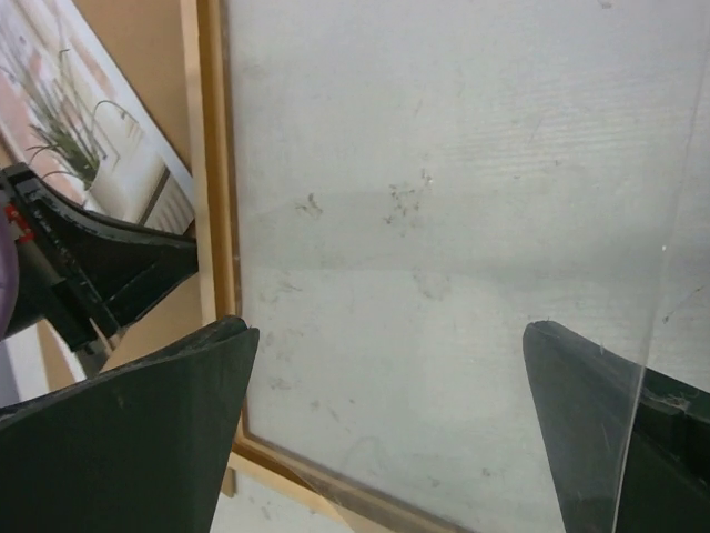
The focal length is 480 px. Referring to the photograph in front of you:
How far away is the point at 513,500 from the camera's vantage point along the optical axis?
260 mm

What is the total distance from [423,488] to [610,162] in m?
0.22

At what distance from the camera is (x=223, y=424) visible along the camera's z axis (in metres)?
0.13

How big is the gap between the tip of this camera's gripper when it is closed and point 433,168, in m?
0.13

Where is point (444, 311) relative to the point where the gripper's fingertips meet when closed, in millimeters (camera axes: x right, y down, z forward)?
(39, 7, 114)

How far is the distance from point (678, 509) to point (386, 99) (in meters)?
0.23

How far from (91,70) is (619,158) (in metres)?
0.40

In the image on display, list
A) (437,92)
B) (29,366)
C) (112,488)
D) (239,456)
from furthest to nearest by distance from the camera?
(29,366) > (239,456) > (437,92) > (112,488)

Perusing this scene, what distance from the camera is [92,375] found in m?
0.50

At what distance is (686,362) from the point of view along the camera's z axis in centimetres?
19.7

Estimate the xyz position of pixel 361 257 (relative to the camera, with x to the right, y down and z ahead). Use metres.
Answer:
(0.004, -0.006, 0.288)

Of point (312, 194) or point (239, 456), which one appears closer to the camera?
point (312, 194)

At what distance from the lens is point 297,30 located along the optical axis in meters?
0.28

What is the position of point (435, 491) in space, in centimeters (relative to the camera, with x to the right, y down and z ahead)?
(5.0, 13.8, 29.1)

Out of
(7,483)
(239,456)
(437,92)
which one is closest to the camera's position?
(7,483)

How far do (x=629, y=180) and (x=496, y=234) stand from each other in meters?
0.07

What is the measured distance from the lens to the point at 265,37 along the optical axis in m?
0.30

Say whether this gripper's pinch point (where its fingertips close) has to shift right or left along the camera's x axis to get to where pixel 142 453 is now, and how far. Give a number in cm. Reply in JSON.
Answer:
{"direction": "left", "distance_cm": 4.8}

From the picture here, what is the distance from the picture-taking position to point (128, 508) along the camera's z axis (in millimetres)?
84

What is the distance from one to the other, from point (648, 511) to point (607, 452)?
0.02 meters

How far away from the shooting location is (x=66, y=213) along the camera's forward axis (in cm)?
27.5

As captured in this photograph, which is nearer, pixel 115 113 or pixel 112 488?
pixel 112 488

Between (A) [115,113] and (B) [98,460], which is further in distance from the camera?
(A) [115,113]

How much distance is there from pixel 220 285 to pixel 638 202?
266 millimetres

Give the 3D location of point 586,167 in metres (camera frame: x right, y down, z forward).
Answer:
(0.103, -0.044, 0.205)

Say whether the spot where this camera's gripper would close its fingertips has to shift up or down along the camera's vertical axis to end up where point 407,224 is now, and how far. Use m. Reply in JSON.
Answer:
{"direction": "up", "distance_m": 0.041}

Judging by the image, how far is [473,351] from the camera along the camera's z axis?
257 millimetres
